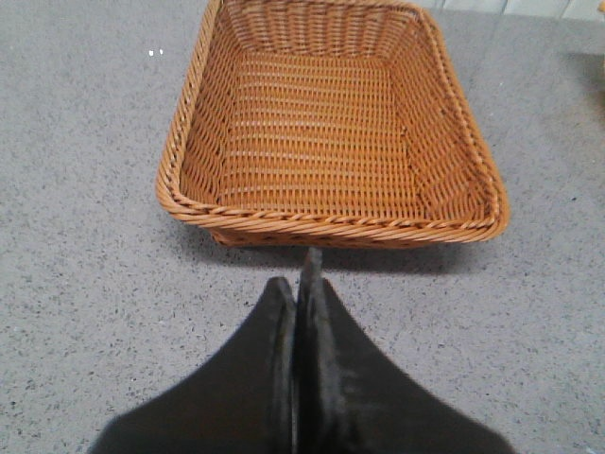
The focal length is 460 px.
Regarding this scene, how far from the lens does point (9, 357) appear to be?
0.945 feet

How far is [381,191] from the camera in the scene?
0.396 metres

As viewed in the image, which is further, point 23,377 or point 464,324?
point 464,324

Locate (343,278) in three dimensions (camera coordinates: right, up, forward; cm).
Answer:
(3.0, -5.5, 34.9)

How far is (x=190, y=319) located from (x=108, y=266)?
7.6cm

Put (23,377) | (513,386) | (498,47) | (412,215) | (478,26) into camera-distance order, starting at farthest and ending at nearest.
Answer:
(478,26) → (498,47) → (412,215) → (513,386) → (23,377)

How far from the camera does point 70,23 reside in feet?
1.847

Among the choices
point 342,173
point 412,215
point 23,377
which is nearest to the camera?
point 23,377

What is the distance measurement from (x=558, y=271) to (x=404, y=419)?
366mm

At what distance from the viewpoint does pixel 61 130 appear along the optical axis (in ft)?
1.419

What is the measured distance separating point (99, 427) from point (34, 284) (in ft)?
0.380

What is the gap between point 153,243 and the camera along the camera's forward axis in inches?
13.97

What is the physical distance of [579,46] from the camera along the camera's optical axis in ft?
2.125

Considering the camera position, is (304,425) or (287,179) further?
(287,179)

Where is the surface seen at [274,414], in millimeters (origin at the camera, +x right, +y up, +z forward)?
(-4, -28, 63)

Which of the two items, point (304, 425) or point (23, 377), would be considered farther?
point (23, 377)

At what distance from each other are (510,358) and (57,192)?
1.201ft

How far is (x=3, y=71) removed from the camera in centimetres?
48.6

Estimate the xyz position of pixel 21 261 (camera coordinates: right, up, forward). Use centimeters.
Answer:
(-20.2, -4.0, 33.4)

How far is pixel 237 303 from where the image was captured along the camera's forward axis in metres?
0.327

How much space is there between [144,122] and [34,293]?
194mm

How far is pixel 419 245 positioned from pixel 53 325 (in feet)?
0.863

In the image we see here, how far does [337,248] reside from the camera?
36.6 centimetres
